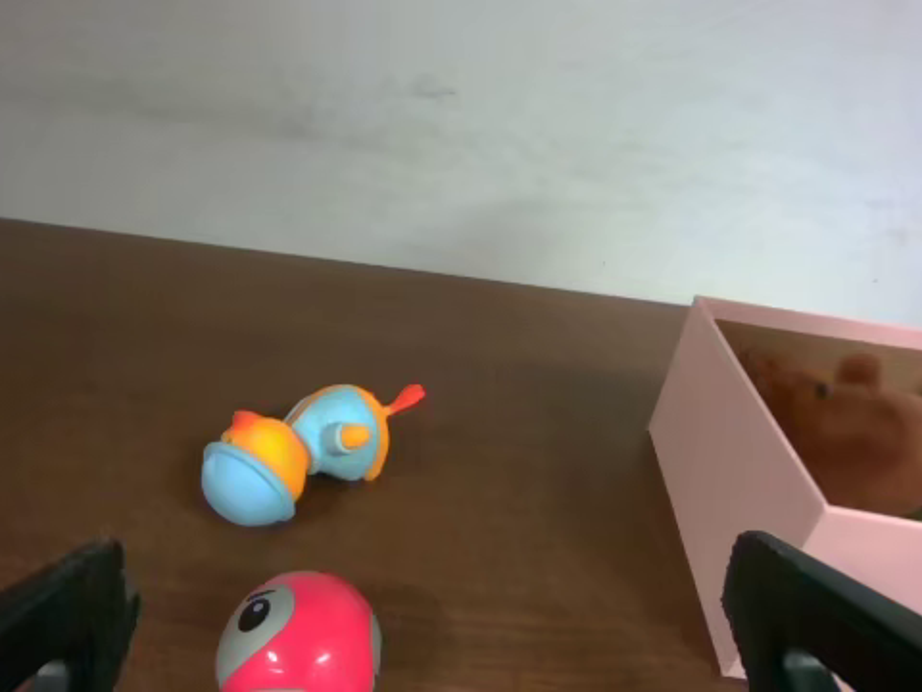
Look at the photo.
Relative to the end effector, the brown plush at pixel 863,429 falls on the right.
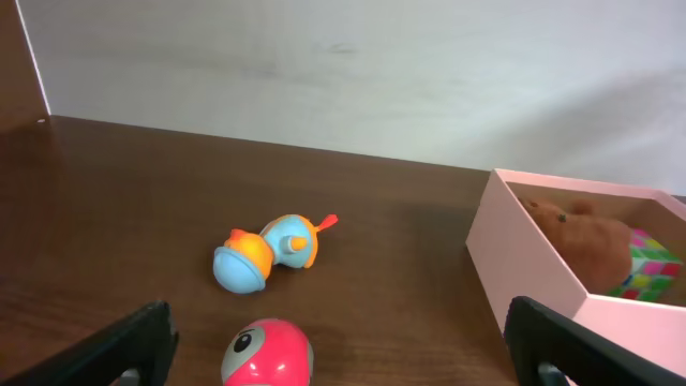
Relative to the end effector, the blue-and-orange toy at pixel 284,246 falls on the left.
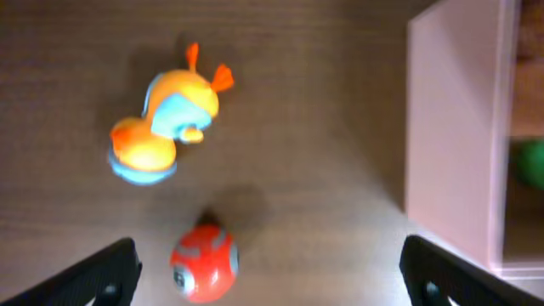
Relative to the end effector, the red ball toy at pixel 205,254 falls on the left.
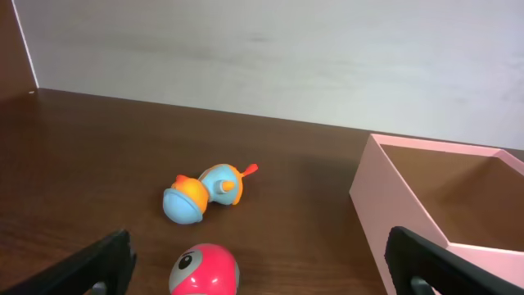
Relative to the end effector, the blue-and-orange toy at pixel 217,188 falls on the left.
